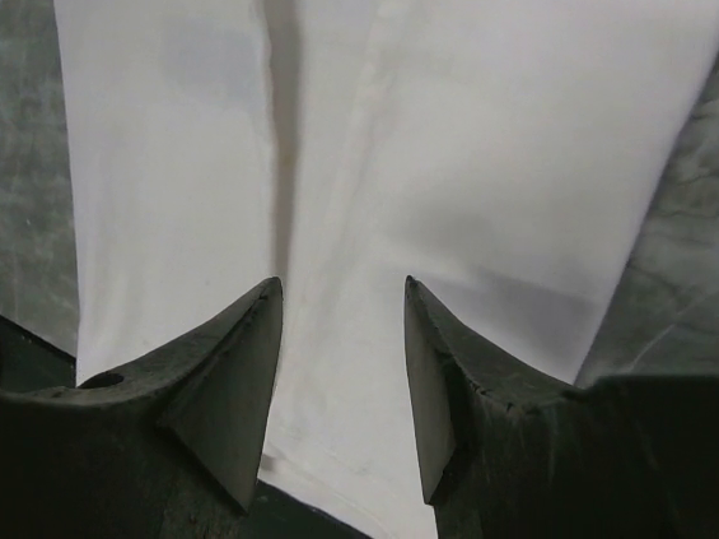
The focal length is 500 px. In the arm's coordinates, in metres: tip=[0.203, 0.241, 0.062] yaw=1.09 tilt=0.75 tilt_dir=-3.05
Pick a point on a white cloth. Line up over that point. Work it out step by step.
White cloth: at (485, 89)
Where the gripper would land: (404, 248)
Error right in the picture ≈ 0.027 m
Error up in the picture ≈ 0.058 m
Picture right, in the arm's axes = (cos(yaw), sin(yaw)) = (cos(1.09), sin(1.09)) = (0.462, 0.887)
Picture up, in the arm's axes = (-sin(yaw), cos(yaw)) = (-0.887, 0.462)
Move = error right × picture right + error up × picture up = 0.027 × (0.462, 0.887) + 0.058 × (-0.887, 0.462) = (-0.039, 0.051) m
Target = tip + move = (0.203, 0.241) + (-0.039, 0.051) = (0.164, 0.292) m
Distance to move = √((-0.039)² + 0.051²) = 0.064 m
Already lined up (within 0.02 m)? 0.064 ≥ 0.02, so no
